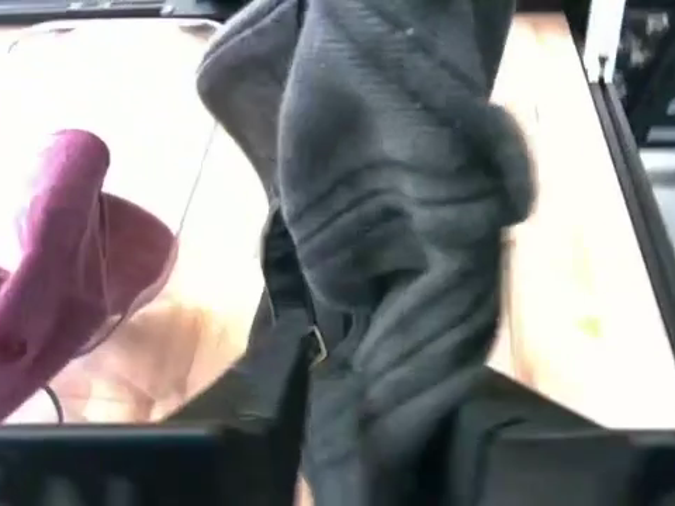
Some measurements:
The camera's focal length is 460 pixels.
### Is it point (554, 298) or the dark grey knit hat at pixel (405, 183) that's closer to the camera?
I'd say the dark grey knit hat at pixel (405, 183).

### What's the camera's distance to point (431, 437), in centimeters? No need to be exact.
About 8 cm.

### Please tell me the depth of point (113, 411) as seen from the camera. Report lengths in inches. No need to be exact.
11 in or so.

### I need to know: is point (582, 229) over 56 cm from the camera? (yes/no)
no

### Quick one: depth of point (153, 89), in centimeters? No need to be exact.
That's 46 cm.

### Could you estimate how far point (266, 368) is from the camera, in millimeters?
I'd say 74 mm.

